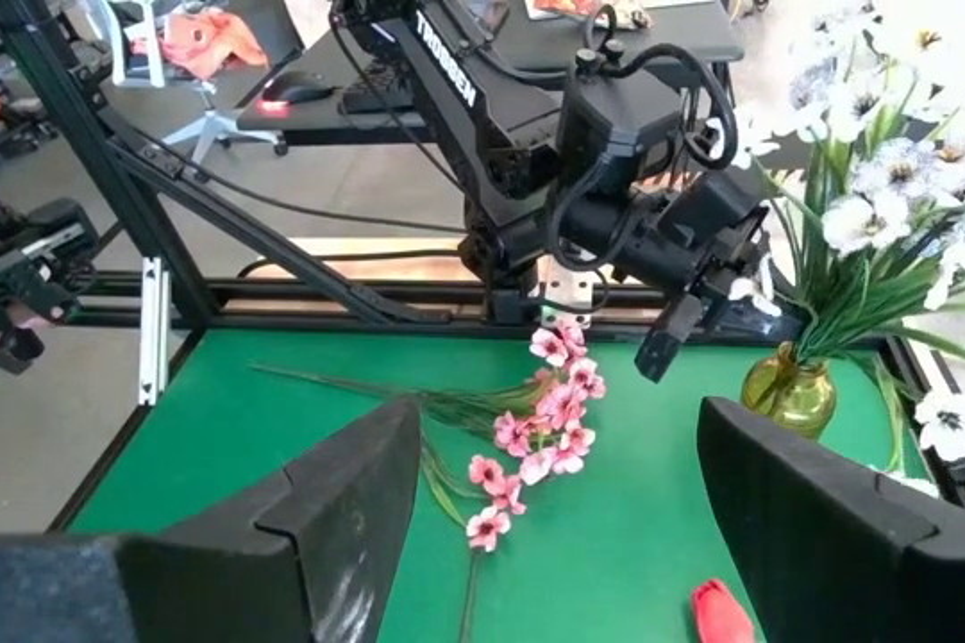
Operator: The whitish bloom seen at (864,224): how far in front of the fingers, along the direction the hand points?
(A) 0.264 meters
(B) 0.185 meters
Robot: B
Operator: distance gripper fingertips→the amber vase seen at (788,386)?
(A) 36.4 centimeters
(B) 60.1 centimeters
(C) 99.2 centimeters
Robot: A
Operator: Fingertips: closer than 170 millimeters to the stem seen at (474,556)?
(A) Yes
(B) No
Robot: B
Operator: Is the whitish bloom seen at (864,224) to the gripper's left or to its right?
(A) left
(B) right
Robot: B
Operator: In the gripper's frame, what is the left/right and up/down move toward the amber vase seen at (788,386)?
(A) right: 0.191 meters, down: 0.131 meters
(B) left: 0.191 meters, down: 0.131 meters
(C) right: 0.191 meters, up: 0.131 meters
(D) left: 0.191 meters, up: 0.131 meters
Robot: A
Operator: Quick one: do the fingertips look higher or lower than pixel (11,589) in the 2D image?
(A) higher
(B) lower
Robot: A
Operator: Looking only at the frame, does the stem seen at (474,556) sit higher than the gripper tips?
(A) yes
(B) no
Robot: B
